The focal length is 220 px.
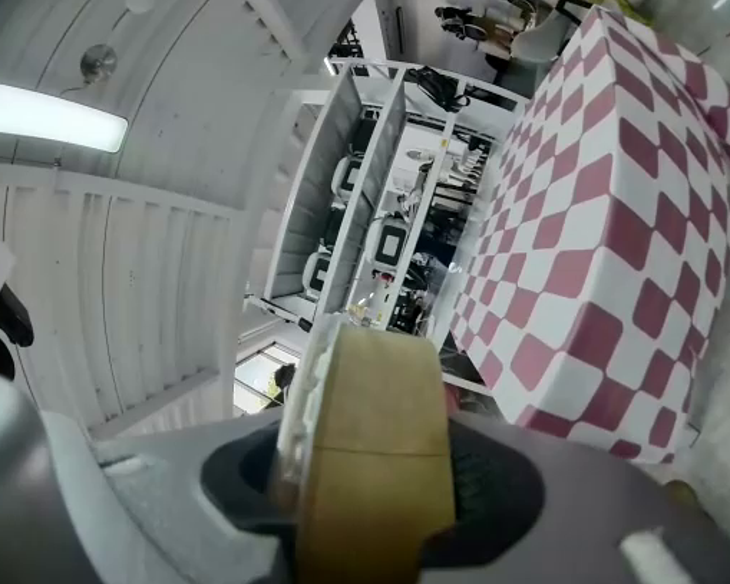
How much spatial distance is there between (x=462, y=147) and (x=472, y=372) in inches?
182.70

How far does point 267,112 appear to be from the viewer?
82.20 inches

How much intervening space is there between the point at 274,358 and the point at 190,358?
17.742 ft

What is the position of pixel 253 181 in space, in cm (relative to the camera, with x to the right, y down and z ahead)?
(-131.3, -130.1, 224.2)

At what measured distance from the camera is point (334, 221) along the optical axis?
1.68m

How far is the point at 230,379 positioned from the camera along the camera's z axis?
281.2 cm

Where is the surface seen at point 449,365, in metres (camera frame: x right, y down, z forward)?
(0.840, 0.726, 1.991)

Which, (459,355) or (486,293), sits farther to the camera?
(459,355)

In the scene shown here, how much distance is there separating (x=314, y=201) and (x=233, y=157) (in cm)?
125.2

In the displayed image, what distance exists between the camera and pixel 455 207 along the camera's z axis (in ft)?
17.82

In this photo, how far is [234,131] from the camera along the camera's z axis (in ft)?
6.08

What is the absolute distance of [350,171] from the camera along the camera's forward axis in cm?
158.6

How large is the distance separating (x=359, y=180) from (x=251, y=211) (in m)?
1.56

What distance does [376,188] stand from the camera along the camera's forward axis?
185.9cm

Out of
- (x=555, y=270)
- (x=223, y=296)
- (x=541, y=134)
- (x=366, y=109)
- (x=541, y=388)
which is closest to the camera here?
(x=541, y=388)

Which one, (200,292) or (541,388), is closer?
(541,388)

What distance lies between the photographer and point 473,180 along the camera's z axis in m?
4.29
